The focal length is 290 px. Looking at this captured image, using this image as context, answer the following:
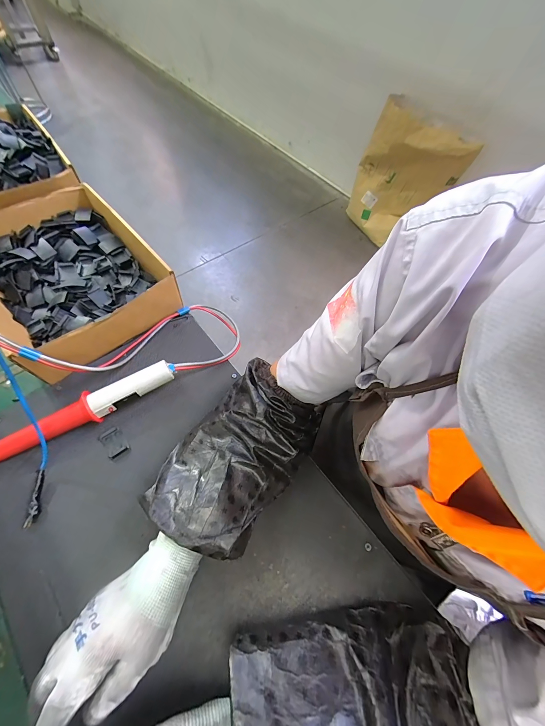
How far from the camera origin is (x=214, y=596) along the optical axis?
301 mm

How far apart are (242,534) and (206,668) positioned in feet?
0.407

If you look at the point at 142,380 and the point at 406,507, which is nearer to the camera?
the point at 406,507

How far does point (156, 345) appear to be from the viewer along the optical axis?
445mm

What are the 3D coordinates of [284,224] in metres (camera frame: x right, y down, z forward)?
(0.071, -0.836, 1.723)

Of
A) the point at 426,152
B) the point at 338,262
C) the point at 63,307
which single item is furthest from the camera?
the point at 338,262

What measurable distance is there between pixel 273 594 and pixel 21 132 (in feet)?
2.908

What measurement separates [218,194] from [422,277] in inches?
75.24

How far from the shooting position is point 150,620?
0.783 ft

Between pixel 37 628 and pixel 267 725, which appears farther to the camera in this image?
pixel 37 628

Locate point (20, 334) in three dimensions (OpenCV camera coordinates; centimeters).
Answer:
(-37.4, -4.3, 42.4)

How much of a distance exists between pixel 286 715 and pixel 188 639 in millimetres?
112

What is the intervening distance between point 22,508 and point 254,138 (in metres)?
2.643

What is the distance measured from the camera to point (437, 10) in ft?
1.360

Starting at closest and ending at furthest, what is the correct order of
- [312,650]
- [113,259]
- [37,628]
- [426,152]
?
[312,650] < [37,628] < [113,259] < [426,152]

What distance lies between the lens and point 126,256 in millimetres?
507

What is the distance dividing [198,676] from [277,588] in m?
0.099

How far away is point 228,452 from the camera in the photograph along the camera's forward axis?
1.026ft

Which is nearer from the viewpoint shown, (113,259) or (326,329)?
(326,329)

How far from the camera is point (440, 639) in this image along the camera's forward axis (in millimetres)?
261

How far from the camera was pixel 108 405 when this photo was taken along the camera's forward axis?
36.2 centimetres

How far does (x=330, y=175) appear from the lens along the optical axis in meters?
1.907

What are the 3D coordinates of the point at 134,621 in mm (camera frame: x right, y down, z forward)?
(-113, 212, 233)
